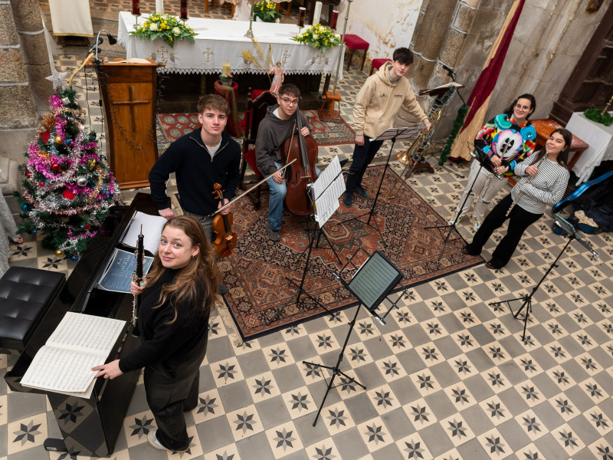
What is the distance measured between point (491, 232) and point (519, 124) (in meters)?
1.18

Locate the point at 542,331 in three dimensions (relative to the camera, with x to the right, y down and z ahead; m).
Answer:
(2.34, 1.01, 4.51)

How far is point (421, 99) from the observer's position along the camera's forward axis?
703 centimetres

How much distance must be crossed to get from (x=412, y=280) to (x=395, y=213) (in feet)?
3.68

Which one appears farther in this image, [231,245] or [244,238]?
[244,238]

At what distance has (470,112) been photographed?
21.4ft

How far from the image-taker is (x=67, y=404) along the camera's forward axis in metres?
2.42

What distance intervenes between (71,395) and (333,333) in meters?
2.25

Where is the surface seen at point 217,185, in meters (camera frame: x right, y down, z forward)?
(-0.71, -0.35, 3.50)

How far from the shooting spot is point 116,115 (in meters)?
4.42

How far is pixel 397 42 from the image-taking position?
27.6 ft

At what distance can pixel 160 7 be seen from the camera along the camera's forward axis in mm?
5687

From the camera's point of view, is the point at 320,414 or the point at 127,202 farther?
the point at 127,202

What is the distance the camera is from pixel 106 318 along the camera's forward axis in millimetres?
2591

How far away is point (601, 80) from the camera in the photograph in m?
6.79

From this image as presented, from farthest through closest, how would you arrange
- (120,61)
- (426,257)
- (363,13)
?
(363,13)
(426,257)
(120,61)

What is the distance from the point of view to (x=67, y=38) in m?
7.73

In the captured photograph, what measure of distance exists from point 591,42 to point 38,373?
760 centimetres

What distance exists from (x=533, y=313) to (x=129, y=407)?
3.96 meters

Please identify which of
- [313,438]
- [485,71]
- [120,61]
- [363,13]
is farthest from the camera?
[363,13]

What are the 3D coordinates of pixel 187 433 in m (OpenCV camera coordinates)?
(-0.80, 1.37, 2.97)

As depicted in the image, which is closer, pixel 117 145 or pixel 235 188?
pixel 235 188

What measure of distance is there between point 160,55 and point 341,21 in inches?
219
